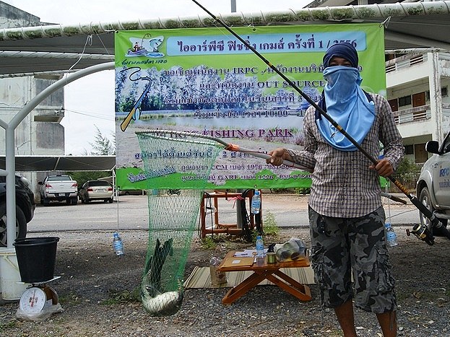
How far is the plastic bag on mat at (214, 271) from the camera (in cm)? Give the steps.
Opposite edges: (214, 256), (218, 286)
Actual size ≈ 31.8 cm
Size in the image = √((218 − 214)² + (286 − 256)²) = 30 px
Focal length ≈ 450 px
Distance from the camera = focal length × actual size ÷ size in the image = 450 × 31.8 ÷ 30 = 477.0 cm
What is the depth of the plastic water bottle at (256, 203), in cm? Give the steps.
Opposite edges: (256, 189), (255, 214)
Actual size ≈ 36.8 cm
Size in the image = √((256 − 255)² + (214 − 189)²) = 25 px
Distance from the camera = focal length × actual size ÷ size in the image = 450 × 36.8 ÷ 25 = 662.4 cm
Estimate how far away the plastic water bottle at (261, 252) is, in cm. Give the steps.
Opposite edges: (259, 235), (261, 265)
Actual size ≈ 29.6 cm
Size in the image = √((261 − 259)² + (265 − 235)²) = 30 px
Distance from the camera = focal length × actual size ÷ size in the image = 450 × 29.6 ÷ 30 = 444.0 cm
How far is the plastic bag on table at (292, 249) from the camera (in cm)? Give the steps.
Opposite edges: (275, 254), (306, 245)
Actual size ≈ 29.6 cm
Size in the image = √((306 − 275)² + (254 − 245)²) = 32 px
Distance from the camera = focal length × actual size ÷ size in the image = 450 × 29.6 ÷ 32 = 416.2 cm
